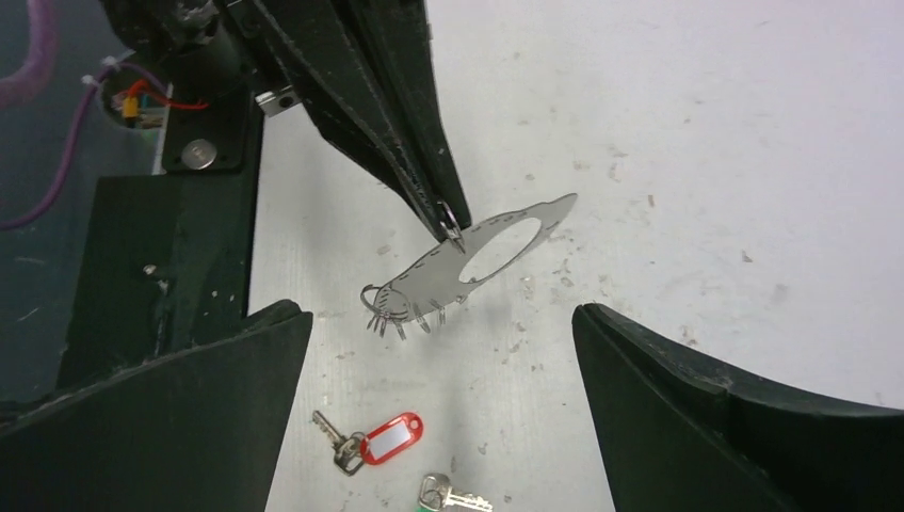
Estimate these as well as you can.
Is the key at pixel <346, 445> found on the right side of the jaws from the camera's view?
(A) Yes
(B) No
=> B
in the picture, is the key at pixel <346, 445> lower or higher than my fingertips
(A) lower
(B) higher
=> A
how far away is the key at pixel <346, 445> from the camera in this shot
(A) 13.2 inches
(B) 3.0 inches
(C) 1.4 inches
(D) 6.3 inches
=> A
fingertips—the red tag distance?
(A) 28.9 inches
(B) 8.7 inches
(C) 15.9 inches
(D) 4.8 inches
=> B
